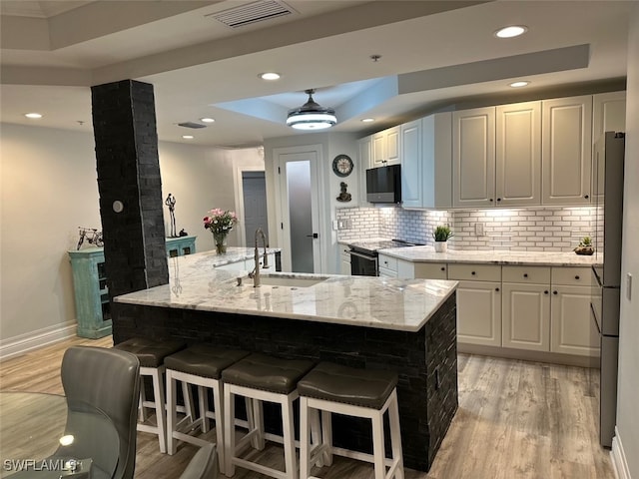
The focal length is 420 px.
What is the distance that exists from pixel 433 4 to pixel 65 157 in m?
4.54

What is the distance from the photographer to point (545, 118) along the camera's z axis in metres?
3.66

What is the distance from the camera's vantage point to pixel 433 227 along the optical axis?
475cm

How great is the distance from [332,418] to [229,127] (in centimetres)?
378

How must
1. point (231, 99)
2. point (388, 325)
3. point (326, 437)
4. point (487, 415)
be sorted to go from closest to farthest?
point (388, 325) < point (326, 437) < point (487, 415) < point (231, 99)

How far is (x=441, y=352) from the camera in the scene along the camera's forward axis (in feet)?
8.31

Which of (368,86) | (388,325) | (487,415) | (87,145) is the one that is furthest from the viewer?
(87,145)

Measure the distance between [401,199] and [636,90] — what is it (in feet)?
9.39

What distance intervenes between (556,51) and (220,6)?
8.19 ft

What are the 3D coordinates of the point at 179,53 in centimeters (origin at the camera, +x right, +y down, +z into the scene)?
(-89, -118, 268)

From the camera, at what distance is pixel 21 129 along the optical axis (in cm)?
450

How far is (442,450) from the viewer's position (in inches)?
98.4

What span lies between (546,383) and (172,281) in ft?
9.94

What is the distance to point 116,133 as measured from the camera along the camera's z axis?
3033 millimetres

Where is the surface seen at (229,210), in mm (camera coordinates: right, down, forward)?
(-1573, -513, 7371)

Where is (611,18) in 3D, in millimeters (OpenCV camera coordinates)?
(1480, -1121, 2146)

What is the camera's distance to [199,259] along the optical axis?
178 inches

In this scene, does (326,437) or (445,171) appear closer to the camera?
(326,437)

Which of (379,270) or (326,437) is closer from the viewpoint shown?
(326,437)

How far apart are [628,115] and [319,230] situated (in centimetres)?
412

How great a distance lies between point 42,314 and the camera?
473cm

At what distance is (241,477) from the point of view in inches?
92.4

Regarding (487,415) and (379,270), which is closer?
(487,415)
